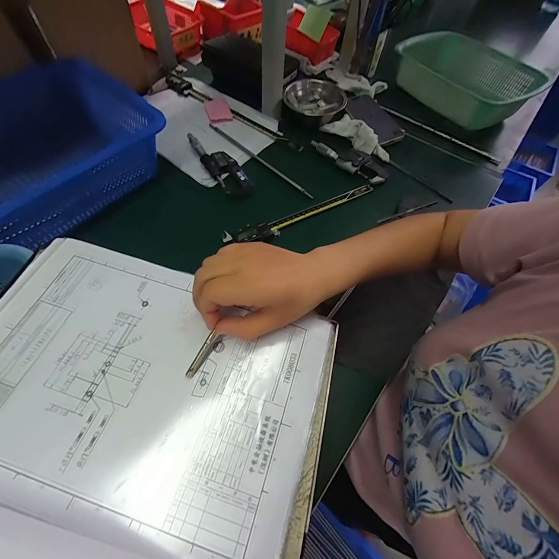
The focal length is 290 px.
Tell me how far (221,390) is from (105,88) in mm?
514

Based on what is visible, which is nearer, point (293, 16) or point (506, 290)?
point (506, 290)

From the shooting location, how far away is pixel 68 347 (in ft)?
0.86

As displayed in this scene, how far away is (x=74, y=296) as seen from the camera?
28.5cm

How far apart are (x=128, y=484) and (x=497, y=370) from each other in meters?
0.28

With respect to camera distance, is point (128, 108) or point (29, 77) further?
point (29, 77)

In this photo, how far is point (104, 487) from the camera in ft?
0.70

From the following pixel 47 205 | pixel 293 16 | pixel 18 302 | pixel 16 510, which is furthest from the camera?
pixel 293 16

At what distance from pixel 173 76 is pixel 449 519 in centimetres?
82.3

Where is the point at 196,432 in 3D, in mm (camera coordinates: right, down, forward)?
(-67, 123, 233)

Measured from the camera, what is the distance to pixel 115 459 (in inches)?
8.72

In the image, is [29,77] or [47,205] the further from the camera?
[29,77]

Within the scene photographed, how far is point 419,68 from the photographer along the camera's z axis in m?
0.59

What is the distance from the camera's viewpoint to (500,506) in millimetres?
183

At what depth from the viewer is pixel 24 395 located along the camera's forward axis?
239 mm

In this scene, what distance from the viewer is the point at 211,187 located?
1.656 feet

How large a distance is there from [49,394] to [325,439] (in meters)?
0.28

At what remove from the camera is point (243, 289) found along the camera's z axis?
0.754 feet

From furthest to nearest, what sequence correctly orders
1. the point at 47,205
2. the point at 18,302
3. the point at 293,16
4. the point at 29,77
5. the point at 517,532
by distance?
the point at 293,16
the point at 29,77
the point at 47,205
the point at 18,302
the point at 517,532

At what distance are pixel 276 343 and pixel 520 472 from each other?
0.19 m

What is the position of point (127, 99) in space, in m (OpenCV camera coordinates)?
(-0.236, -0.280, 0.451)

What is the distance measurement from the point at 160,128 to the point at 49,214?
22.3 cm

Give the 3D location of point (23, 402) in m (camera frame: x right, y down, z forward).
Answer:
(-0.208, 0.100, 0.236)
